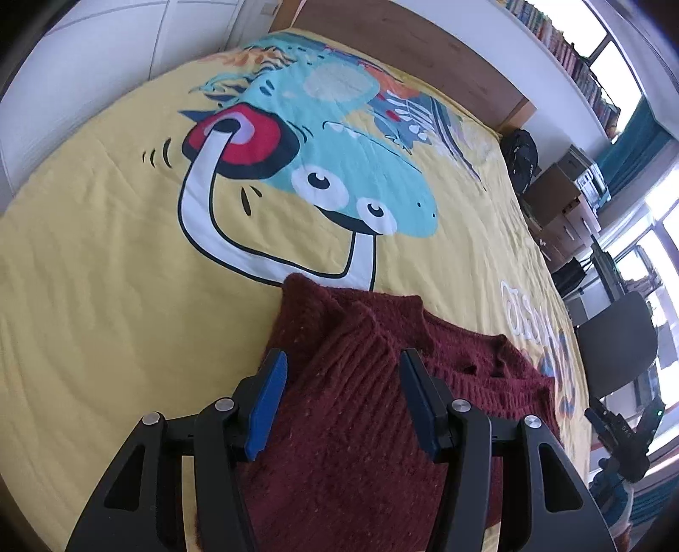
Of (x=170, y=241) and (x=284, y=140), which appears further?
(x=284, y=140)

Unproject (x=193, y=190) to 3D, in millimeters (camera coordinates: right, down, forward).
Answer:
(-189, -121, 280)

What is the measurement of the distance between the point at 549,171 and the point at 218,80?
2.080m

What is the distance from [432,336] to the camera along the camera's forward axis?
0.302m

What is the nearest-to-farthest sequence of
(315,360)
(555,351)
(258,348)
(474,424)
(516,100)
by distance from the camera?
(474,424) → (315,360) → (258,348) → (555,351) → (516,100)

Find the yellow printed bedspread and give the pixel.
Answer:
(106, 263)

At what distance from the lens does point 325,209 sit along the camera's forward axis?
35.4cm

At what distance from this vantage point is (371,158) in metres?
0.499

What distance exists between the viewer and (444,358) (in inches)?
11.56

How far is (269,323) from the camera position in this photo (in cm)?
24.3

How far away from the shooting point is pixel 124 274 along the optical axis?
0.654ft

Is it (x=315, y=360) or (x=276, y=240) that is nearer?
(x=315, y=360)

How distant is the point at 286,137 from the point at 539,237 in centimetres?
178.5

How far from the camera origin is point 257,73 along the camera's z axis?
54.4 centimetres

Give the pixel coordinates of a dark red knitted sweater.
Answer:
[352, 408]

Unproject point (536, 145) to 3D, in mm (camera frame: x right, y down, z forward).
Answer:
(1368, -977, 1229)

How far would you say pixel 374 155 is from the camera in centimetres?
51.5

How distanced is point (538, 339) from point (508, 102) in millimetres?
1465

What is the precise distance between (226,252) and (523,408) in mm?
474
